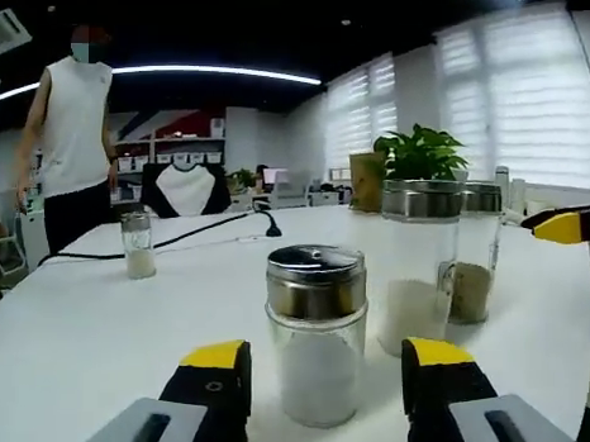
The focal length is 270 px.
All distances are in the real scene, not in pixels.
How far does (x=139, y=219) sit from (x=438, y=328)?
36.1cm

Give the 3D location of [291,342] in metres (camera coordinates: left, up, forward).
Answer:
(0.002, -0.051, 0.104)

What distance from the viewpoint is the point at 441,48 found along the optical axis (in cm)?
215.1

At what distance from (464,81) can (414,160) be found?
6.635 feet

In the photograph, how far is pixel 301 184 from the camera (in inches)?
115.68

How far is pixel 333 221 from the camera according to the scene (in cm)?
83.9

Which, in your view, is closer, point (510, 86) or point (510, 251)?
point (510, 251)

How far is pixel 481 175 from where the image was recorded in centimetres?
204.6

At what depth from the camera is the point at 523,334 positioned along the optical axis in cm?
14.4

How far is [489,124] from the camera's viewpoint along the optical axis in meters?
1.882

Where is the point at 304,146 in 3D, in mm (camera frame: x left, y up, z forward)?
(-162, 1430, 4988)

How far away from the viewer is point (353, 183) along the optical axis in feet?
3.695

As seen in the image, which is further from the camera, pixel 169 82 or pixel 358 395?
pixel 169 82

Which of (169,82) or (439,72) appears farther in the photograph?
(169,82)

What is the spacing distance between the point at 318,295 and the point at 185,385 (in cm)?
6.0

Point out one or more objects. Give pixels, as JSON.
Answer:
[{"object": "white table", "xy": [80, 329]}]

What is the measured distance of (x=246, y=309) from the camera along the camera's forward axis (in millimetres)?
250

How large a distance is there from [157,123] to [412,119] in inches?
173.83
